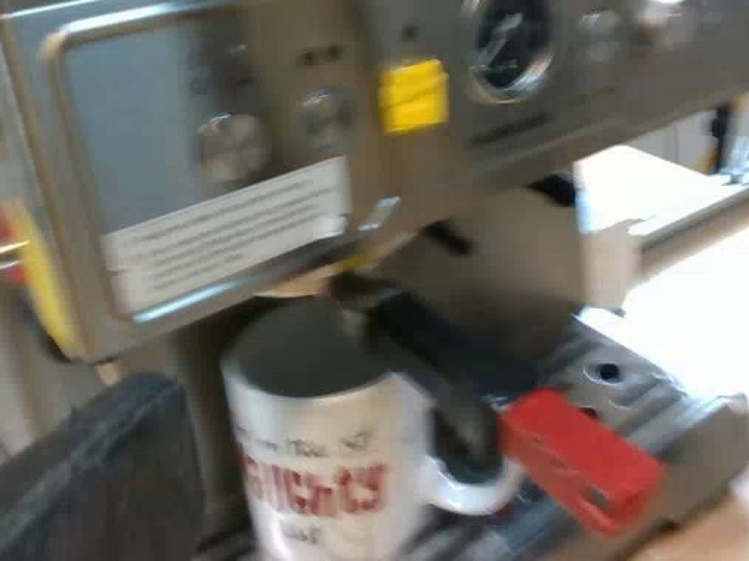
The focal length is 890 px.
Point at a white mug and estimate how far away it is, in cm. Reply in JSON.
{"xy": [343, 476], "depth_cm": 36.4}
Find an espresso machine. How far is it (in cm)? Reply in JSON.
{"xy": [290, 70], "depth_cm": 24.9}
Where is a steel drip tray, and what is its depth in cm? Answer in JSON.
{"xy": [703, 442], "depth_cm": 46.2}
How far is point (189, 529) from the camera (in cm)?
11.9
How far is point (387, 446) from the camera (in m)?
0.368
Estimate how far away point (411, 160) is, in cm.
29.2
